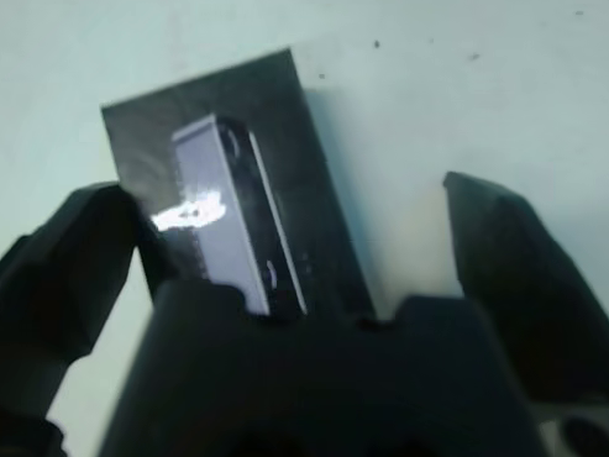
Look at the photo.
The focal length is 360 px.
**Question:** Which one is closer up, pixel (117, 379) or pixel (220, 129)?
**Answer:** pixel (220, 129)

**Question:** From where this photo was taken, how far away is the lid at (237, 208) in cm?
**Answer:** 9.2 cm

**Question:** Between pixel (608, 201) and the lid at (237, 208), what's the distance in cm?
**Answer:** 10.9 cm

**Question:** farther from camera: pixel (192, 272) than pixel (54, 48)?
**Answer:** no

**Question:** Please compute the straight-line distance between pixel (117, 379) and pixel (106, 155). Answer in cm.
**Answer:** 7.3 cm

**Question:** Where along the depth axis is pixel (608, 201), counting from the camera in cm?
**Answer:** 11.0 cm

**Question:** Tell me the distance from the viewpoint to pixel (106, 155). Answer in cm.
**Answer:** 11.8 cm

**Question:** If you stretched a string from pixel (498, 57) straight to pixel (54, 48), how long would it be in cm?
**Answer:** 14.5 cm

